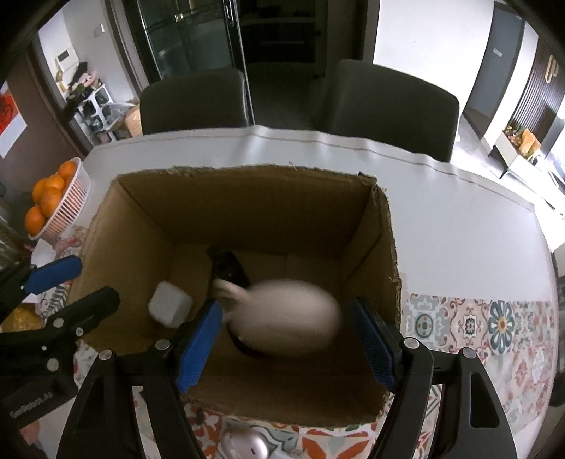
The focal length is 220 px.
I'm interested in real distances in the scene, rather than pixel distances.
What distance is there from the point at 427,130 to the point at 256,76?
2.449 m

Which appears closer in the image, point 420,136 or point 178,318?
point 178,318

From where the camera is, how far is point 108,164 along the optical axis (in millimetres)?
420

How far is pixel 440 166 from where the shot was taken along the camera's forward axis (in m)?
0.349

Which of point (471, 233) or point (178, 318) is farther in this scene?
point (471, 233)

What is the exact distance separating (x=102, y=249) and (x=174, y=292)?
98 millimetres

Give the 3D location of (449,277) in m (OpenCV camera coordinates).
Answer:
(0.241, 0.051, 0.251)

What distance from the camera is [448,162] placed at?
46.1 cm

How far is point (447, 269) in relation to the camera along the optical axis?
0.257m

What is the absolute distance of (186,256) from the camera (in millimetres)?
271

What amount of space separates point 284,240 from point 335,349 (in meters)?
0.132

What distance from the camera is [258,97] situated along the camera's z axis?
5.693 ft

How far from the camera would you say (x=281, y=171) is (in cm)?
14.3

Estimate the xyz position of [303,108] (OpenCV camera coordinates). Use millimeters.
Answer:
(155, -1152, 1606)

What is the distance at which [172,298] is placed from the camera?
0.714 feet

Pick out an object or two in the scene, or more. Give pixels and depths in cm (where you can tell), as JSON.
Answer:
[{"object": "open cardboard box", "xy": [247, 211], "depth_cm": 18.8}, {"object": "beige round toy", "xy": [288, 319]}, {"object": "white square charger", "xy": [170, 308], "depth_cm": 21.2}]

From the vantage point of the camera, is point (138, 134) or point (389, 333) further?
point (138, 134)

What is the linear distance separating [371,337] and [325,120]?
1.957 feet
